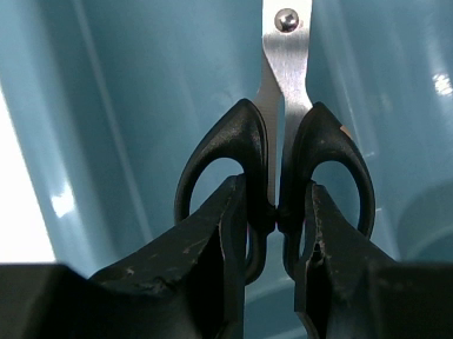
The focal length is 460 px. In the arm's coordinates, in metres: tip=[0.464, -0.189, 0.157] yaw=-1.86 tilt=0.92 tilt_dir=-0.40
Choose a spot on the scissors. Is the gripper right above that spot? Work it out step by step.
Scissors: pixel (288, 52)
Where the gripper would land: (275, 190)
Gap right in the picture ~ 0.001 m
Gap up in the picture ~ 0.041 m
Picture right, in the arm's axes = (cos(yaw), sin(yaw)) = (cos(-1.86), sin(-1.86)) = (-0.285, -0.958)
Picture up, in the arm's axes = (-sin(yaw), cos(yaw)) = (0.958, -0.285)
Move = gap right * picture right + gap up * picture up = 0.001 * (-0.285, -0.958) + 0.041 * (0.958, -0.285) = (0.039, -0.013) m
Target = tip + move = (0.464, -0.189) + (0.039, -0.013) = (0.503, -0.202) m
Length of the move = sqrt(0.039**2 + (-0.013)**2) = 0.041 m
Lined up (within 0.02 m)? 0.041 >= 0.02, so no
